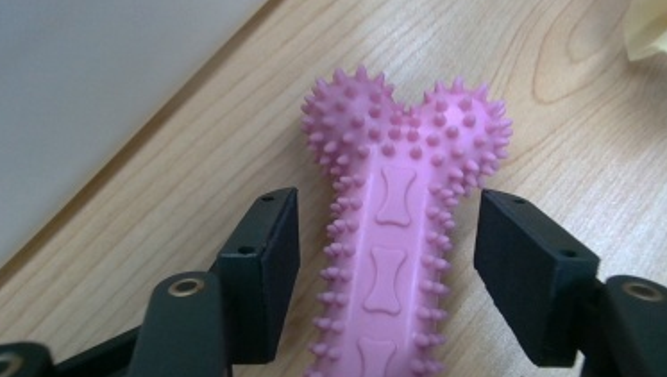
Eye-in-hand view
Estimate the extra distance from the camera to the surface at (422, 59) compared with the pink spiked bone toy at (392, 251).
6.0 cm
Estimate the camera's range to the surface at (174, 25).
11.2 cm
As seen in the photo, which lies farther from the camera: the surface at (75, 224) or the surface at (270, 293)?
The surface at (75, 224)
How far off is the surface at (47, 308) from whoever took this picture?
12.1 cm
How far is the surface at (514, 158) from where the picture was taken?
12.6 cm
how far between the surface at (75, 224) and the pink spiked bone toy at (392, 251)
10.7 cm
